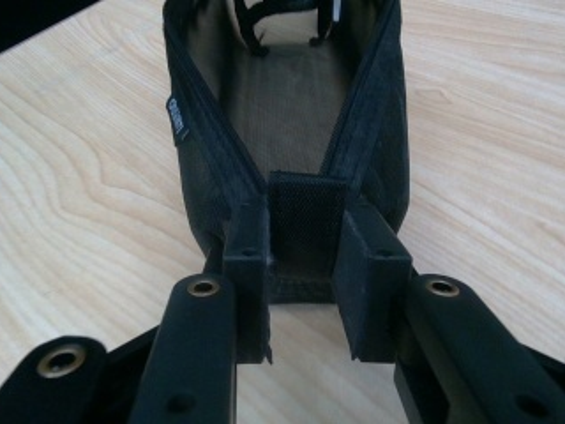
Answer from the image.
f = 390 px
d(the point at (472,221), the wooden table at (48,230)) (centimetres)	20.8
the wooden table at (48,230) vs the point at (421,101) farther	point at (421,101)
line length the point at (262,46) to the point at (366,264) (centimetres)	22.3
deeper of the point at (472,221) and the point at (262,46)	point at (262,46)
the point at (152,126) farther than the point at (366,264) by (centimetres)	15.8
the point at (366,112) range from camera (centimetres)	12.2
